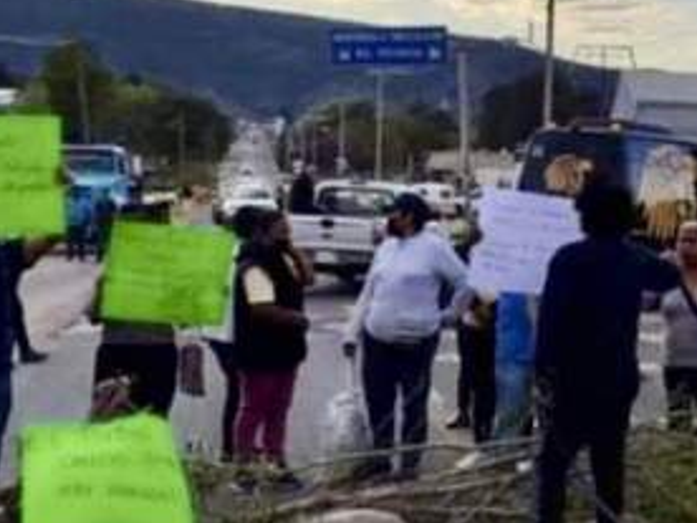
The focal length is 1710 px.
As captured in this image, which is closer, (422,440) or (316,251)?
(422,440)

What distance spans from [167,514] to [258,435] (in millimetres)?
2665

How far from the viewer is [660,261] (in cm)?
843

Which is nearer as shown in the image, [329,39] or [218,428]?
[218,428]

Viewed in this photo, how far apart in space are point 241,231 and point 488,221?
1.50m

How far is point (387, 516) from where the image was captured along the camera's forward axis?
779cm

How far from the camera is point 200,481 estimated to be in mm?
7423

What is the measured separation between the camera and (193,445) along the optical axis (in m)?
8.07

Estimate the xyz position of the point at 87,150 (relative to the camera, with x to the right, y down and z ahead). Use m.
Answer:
(-5.66, -2.43, 37.78)

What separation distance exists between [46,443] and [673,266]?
3.49m

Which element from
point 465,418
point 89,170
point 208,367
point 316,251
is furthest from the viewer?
point 89,170

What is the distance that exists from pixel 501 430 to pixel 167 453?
10.0ft

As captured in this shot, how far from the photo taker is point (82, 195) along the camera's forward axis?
115ft

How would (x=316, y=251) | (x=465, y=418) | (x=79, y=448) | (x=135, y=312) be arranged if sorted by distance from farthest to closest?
(x=316, y=251), (x=465, y=418), (x=135, y=312), (x=79, y=448)

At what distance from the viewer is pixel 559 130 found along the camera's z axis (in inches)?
710

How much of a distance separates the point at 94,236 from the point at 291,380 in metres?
25.3

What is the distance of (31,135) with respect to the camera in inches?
317

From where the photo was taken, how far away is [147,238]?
8.62 meters

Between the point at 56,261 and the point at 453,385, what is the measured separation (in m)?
20.4

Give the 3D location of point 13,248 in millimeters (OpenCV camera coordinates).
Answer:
(-1632, -65, 8558)

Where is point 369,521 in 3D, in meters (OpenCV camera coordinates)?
(0.10, 1.16, 7.69)

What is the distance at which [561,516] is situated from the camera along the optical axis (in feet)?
25.0

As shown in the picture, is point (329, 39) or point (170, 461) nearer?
point (170, 461)
